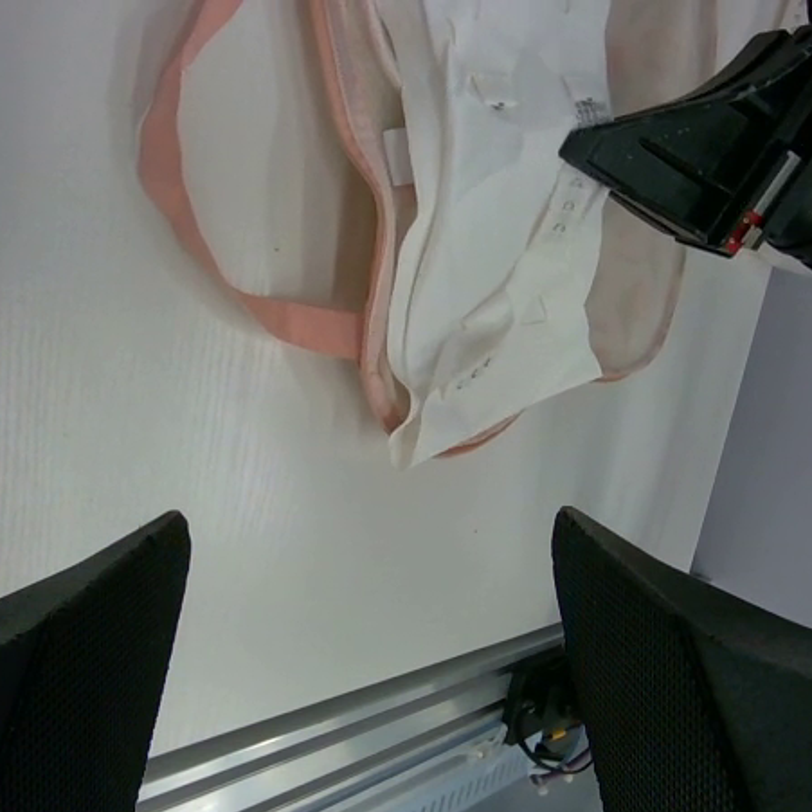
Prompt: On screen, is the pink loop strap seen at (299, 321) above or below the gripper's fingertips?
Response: above

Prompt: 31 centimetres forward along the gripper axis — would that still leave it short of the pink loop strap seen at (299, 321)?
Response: no

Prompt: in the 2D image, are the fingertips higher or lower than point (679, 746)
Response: higher

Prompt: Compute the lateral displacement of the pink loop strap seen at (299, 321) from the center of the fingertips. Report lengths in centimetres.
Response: left 2.9 centimetres

